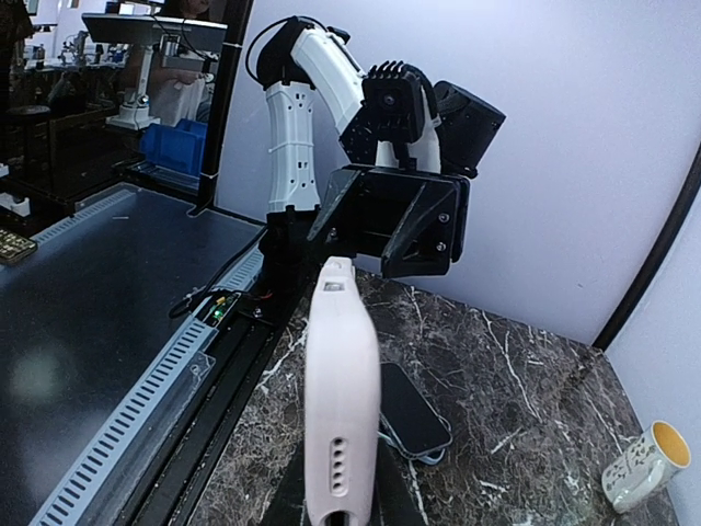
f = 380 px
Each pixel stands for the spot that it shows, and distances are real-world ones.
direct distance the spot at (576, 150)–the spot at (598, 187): 9.7 centimetres
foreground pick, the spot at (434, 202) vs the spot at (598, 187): The spot at (434, 202)
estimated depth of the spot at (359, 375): 5.6 centimetres
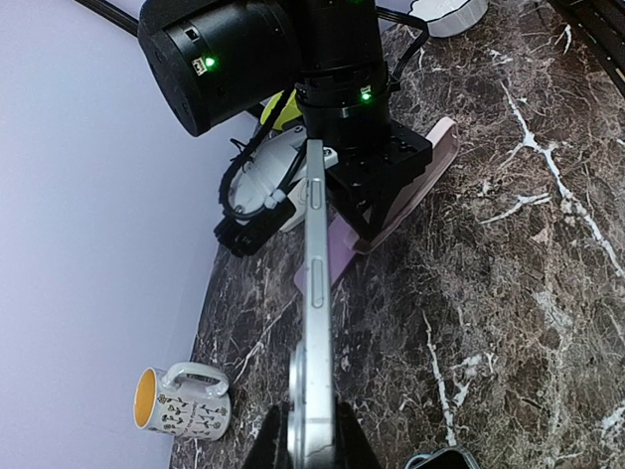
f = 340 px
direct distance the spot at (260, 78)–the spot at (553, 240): 24.7 centimetres
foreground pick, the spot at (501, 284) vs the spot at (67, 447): The spot at (501, 284)
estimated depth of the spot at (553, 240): 22.9 centimetres
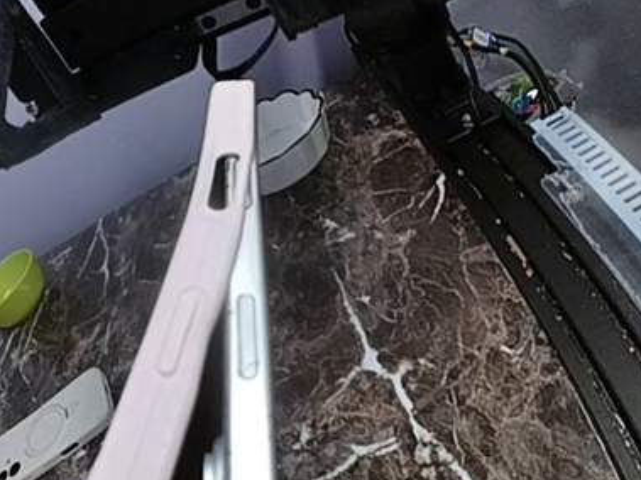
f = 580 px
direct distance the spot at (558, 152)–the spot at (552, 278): 12.2 centimetres
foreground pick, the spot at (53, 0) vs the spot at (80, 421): The spot at (53, 0)
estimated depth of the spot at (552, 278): 37.1 centimetres
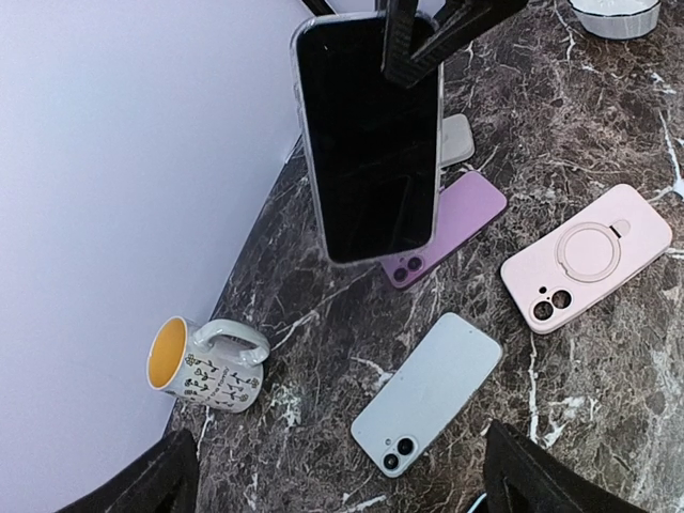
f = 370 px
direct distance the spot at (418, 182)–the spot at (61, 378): 54.3 centimetres
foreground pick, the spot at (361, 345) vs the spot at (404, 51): The spot at (404, 51)
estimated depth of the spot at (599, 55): 33.1 centimetres
